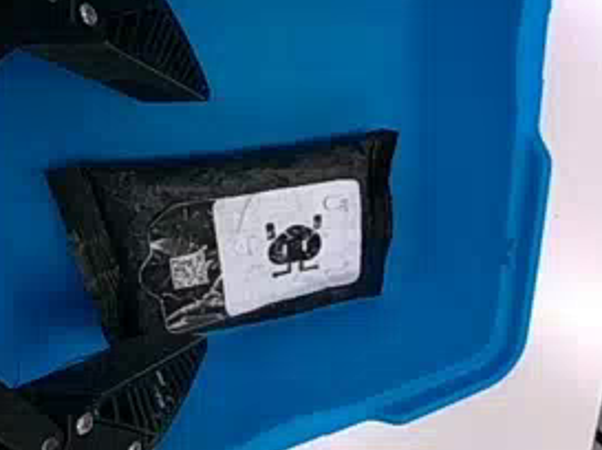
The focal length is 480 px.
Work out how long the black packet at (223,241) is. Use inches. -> about 5.4 in
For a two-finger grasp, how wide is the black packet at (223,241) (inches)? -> about 3.0 in
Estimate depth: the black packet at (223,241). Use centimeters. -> about 19.9 cm
